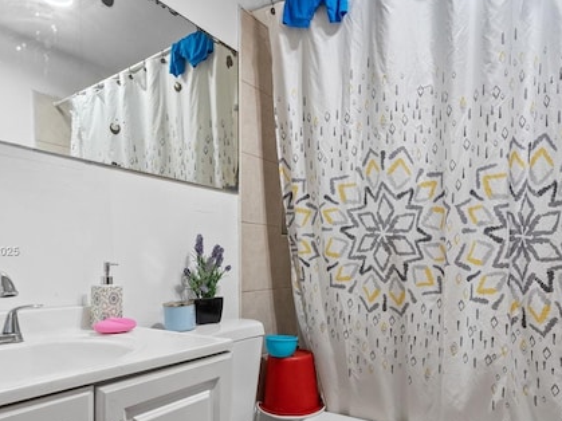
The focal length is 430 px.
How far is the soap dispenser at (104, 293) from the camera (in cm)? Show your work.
Edge pixels: (107, 261), (107, 319)
Physical span ≈ 16.1 cm
Span in pixels = 319 − 261 = 58 px
Depth = focal length × physical span / span in pixels = 430 × 16.1 / 58 = 119.4 cm
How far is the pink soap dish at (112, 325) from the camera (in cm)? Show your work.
Edge pixels: (93, 327), (136, 324)
Physical span ≈ 11.5 cm
Span in pixels = √((136 − 93)² + (327 − 324)²) = 43 px
Depth = focal length × physical span / span in pixels = 430 × 11.5 / 43 = 115.0 cm
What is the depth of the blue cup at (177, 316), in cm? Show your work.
Edge pixels: (163, 316), (195, 316)
Physical span ≈ 10.4 cm
Span in pixels = 195 − 163 = 32 px
Depth = focal length × physical span / span in pixels = 430 × 10.4 / 32 = 139.8 cm
